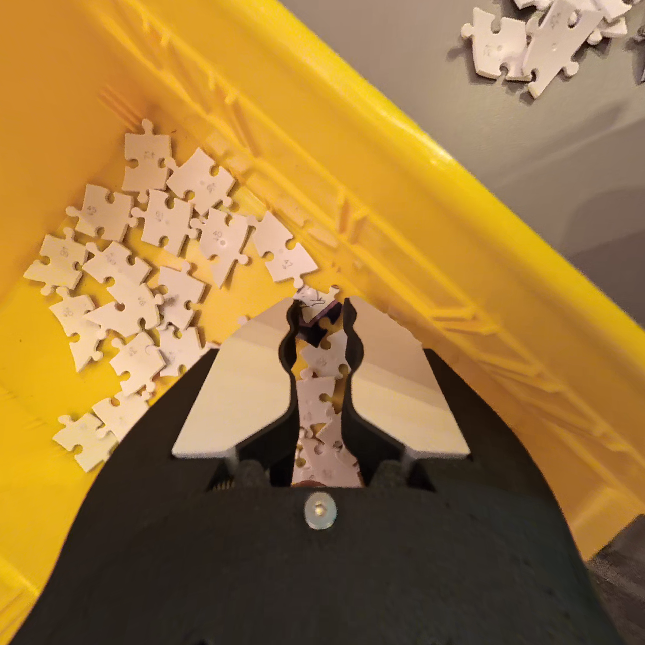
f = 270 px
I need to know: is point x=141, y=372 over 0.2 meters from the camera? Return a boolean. False
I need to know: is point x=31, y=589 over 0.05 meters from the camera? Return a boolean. True
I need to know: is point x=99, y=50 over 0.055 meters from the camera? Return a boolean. True
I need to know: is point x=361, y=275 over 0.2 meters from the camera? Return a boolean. False
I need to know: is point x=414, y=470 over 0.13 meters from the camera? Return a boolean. False
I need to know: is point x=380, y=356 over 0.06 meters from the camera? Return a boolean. True
